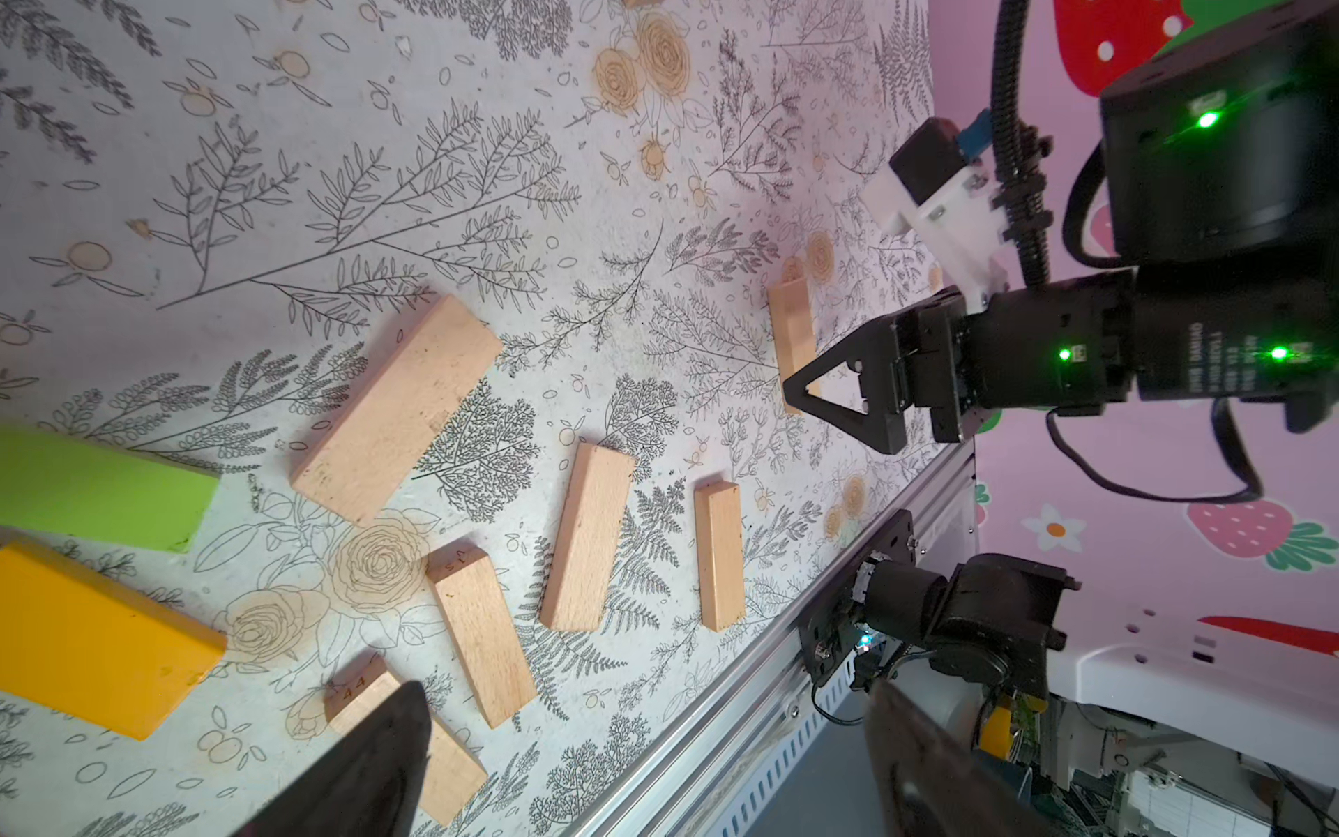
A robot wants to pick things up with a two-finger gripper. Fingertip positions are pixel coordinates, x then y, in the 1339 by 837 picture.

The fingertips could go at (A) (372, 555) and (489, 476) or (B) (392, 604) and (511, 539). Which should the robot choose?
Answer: B

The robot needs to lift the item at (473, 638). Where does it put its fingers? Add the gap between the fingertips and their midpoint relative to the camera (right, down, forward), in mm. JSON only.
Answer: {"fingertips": [[430, 667], [526, 605]], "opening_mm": 47, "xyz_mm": [-80, 88, 219]}

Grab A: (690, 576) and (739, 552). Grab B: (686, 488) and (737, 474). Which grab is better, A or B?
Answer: A

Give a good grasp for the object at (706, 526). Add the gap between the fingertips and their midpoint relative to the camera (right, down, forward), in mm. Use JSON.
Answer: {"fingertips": [[677, 497], [747, 496]], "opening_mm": 67, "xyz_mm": [42, 39, 311]}

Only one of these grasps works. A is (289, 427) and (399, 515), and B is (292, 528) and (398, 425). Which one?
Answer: A

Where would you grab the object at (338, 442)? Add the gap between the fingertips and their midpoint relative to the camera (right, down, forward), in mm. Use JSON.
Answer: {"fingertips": [[341, 359], [456, 446]], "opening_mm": 53, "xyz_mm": [-102, -11, 191]}

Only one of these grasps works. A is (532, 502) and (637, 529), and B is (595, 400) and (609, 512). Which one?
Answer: A

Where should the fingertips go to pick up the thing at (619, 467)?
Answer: [[542, 529], [623, 538]]

